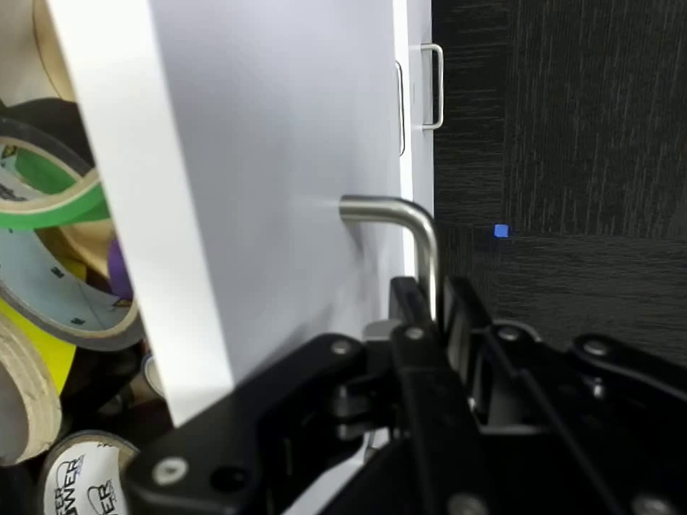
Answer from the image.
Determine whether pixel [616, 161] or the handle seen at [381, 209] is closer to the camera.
The handle seen at [381, 209].
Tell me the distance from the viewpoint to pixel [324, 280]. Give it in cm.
15.4 cm.
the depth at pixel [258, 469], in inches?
3.4 in.
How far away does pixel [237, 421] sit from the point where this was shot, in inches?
3.7 in.
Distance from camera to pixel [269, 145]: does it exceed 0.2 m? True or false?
False.
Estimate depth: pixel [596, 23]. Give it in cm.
77.0 cm.
